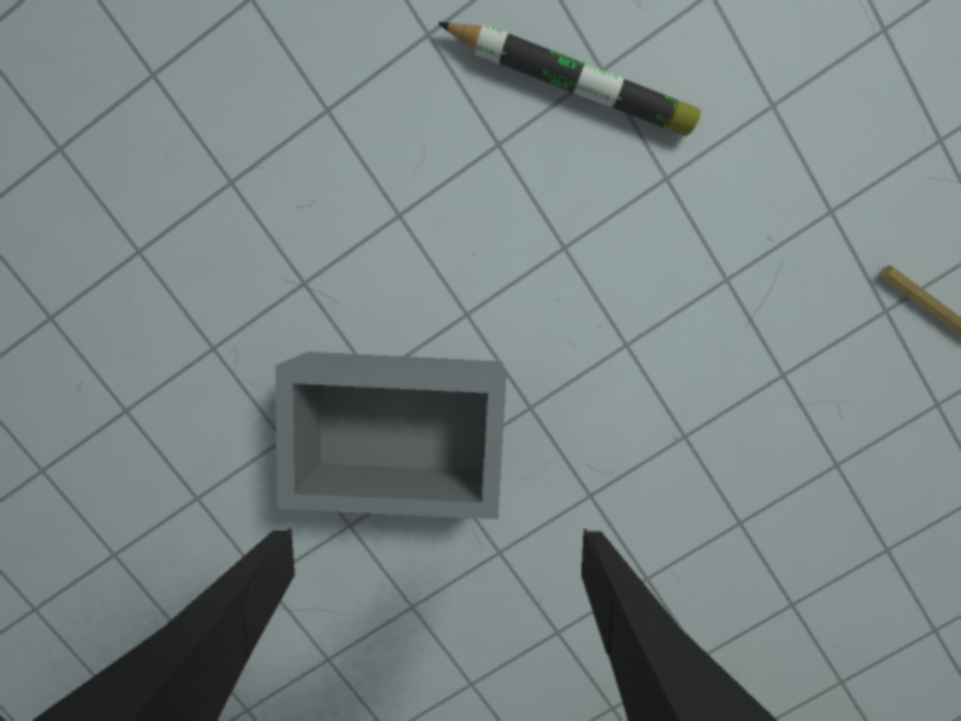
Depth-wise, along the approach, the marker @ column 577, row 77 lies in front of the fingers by 0.10 m.
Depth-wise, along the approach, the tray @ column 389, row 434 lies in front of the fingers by 0.10 m.
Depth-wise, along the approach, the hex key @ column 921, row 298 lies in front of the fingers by 0.10 m.
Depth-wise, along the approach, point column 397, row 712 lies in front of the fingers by 0.10 m.
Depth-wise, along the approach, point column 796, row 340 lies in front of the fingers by 0.10 m.
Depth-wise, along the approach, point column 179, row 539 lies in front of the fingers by 0.10 m.
